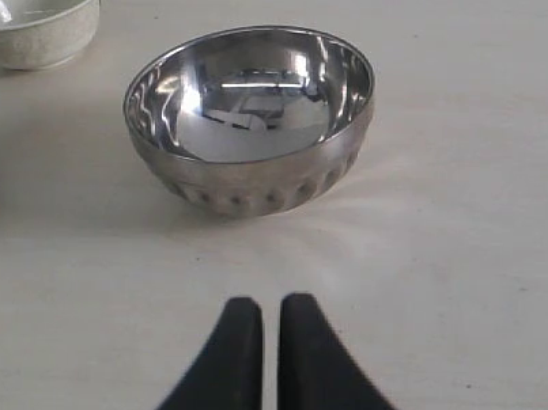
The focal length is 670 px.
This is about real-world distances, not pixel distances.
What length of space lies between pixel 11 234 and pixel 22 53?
17.9cm

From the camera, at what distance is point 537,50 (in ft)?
1.594

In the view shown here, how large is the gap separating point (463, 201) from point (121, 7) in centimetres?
38.4

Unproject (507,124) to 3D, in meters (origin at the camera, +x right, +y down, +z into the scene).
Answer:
(0.148, -0.051, 0.423)

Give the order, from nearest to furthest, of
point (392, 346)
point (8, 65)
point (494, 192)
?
point (392, 346)
point (494, 192)
point (8, 65)

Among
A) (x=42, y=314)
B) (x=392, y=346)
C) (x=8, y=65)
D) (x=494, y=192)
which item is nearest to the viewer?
(x=392, y=346)

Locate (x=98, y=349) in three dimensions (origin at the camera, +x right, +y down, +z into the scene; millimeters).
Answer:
(-82, 68, 320)

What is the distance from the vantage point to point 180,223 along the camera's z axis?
15.03 inches

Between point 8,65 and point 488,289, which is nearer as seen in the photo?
point 488,289

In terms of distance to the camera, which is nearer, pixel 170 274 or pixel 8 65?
pixel 170 274

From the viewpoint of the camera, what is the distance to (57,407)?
0.299 meters

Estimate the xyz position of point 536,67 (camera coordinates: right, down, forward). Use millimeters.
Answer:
(185, -97, 471)

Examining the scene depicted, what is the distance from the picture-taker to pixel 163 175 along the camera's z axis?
331 mm

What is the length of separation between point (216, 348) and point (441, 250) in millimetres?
269

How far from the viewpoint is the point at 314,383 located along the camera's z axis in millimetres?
87

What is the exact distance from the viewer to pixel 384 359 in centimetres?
30.3

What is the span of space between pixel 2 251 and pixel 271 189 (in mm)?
165

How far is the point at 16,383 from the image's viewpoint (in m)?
0.310

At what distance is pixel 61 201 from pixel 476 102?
0.898 ft

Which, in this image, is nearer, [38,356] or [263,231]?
[38,356]

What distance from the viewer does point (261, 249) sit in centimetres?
36.0

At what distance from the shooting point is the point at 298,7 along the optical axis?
1.892ft
